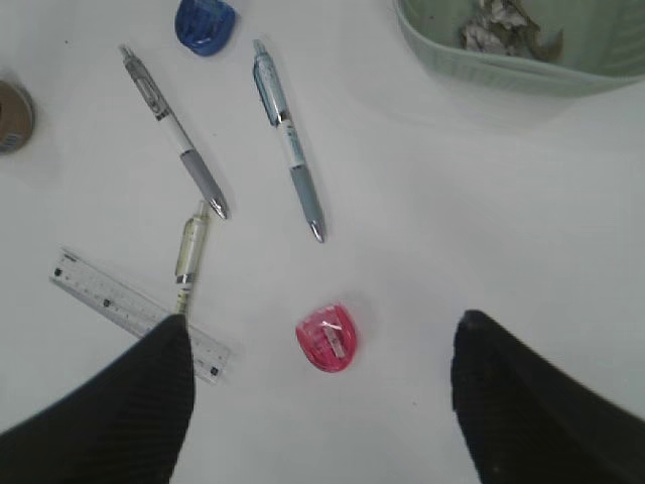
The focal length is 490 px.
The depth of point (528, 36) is 0.32 m.
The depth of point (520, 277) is 0.33 m.
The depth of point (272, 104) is 0.35 m.
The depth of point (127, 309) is 0.38 m.
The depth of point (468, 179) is 0.34 m.
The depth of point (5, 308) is 0.40 m.
